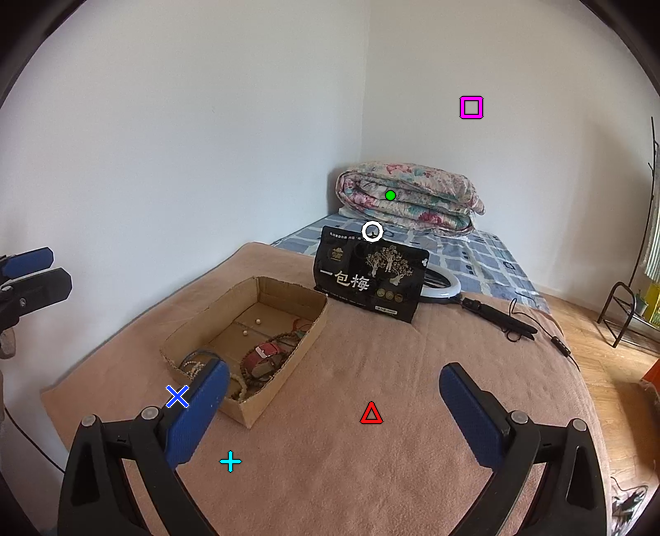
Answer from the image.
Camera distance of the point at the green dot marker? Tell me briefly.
The depth is 1169 millimeters.
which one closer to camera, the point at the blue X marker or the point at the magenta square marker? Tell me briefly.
The closer one is the point at the blue X marker.
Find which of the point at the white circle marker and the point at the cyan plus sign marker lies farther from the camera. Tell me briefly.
The point at the white circle marker, by depth.
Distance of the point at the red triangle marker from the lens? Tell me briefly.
The depth is 313 millimeters.
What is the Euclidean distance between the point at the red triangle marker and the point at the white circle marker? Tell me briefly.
About 898 millimeters.
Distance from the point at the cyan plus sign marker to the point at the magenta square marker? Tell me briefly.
They're about 1898 millimeters apart.
